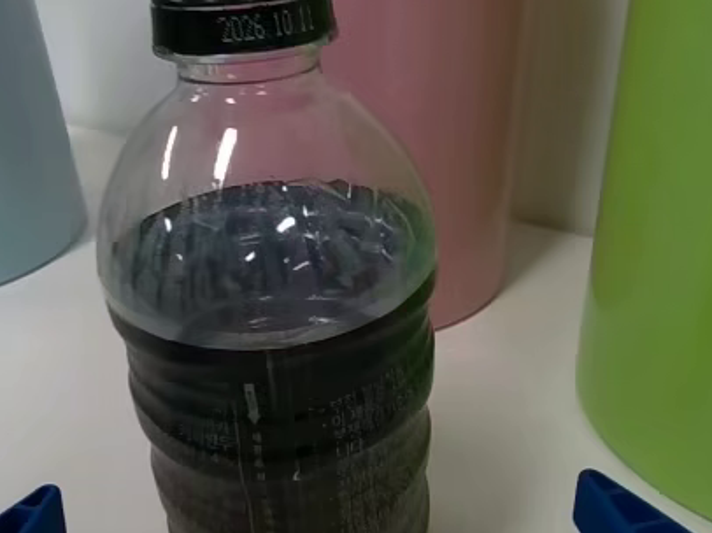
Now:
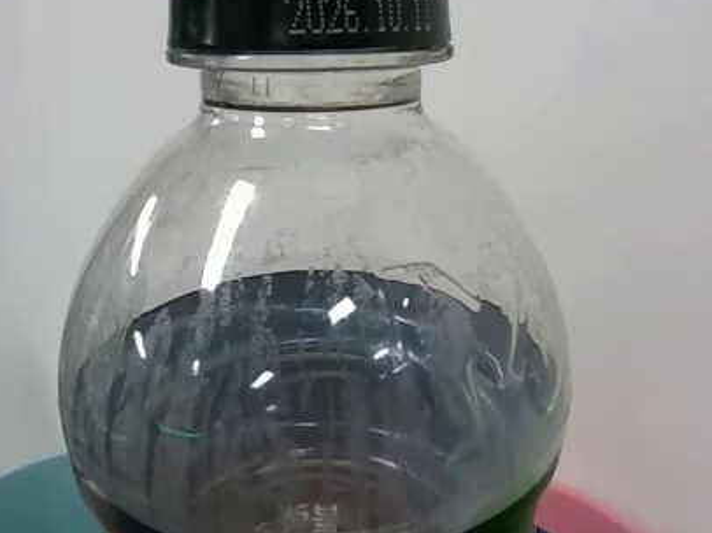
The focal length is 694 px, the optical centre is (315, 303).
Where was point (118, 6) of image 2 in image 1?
out of view
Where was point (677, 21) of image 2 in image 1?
out of view
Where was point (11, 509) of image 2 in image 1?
out of view
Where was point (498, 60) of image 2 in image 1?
out of view
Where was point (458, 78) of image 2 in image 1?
out of view
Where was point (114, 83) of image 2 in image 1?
out of view
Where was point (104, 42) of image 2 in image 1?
out of view
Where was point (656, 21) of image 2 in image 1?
out of view
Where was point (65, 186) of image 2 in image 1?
out of view
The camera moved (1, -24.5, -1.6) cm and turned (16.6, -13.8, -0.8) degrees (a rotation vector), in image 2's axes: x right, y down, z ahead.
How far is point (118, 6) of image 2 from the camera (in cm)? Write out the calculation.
Same point in image 1: out of view, so can't triangulate
Depth ≈ 52.7 cm
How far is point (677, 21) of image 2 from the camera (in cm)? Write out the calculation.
Same point in image 1: out of view, so can't triangulate
Depth ≈ 26.2 cm
